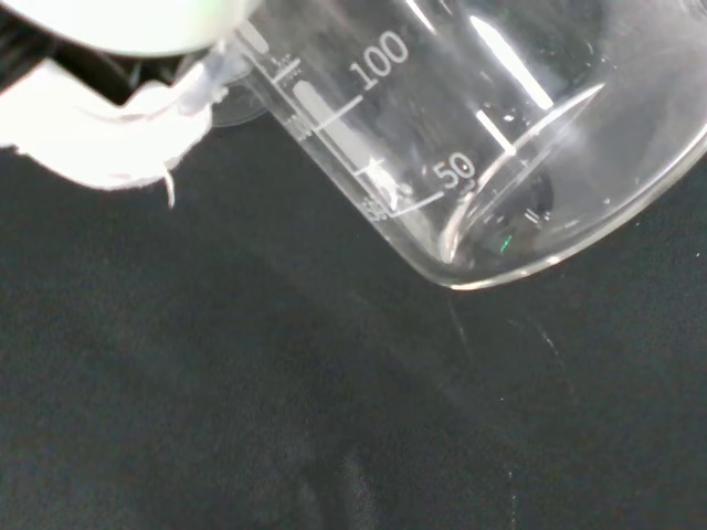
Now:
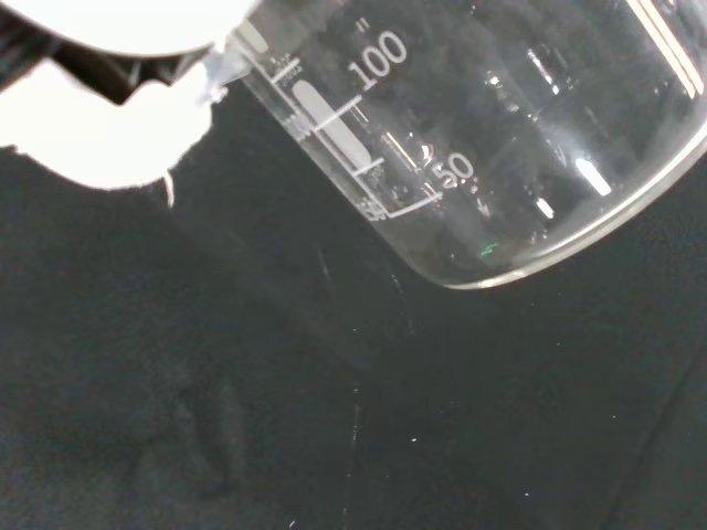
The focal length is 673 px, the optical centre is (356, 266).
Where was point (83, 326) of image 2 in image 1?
[202, 394]
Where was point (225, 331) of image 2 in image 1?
[350, 401]
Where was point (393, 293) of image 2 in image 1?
[545, 356]
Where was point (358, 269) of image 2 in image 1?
[499, 329]
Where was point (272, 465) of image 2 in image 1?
out of view
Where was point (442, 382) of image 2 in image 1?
[622, 467]
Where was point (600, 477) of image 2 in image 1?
out of view
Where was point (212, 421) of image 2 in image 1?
[340, 505]
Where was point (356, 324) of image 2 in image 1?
[502, 393]
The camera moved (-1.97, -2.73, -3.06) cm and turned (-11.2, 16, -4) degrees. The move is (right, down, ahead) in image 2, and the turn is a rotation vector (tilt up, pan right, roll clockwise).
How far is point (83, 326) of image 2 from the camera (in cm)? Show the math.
Match in image 1: (202, 394)
Lens distortion: small
Without the rotation = (202, 394) rotated by (11.2, -16, 4) degrees = (-16, 248)
Disparity in x = -16 - 83 = -99 px
Pixels from centre = -16 - 356 = -372 px
Depth = (focal length * move right - pixels from centre * move ahead) / disparity = (673 * (-1.97) - (-372) * (-3.06)) / (-99) = (-1325.81 - 1138.32) / (-99) = -2464.13 / (-99) = 24.9 cm
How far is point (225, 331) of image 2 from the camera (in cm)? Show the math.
Match in image 1: (350, 401)
Lens distortion: small
Without the rotation = (350, 401) rotated by (11.2, -16, 4) degrees = (153, 262)
Disparity in x = 153 - 225 = -72 px
Pixels from centre = 153 - 356 = -203 px
Depth = (focal length * move right - pixels from centre * move ahead) / disparity = (673 * (-1.97) - (-203) * (-3.06)) / (-72) = (-1325.81 - 621.18) / (-72) = -1946.99 / (-72) = 27.0 cm
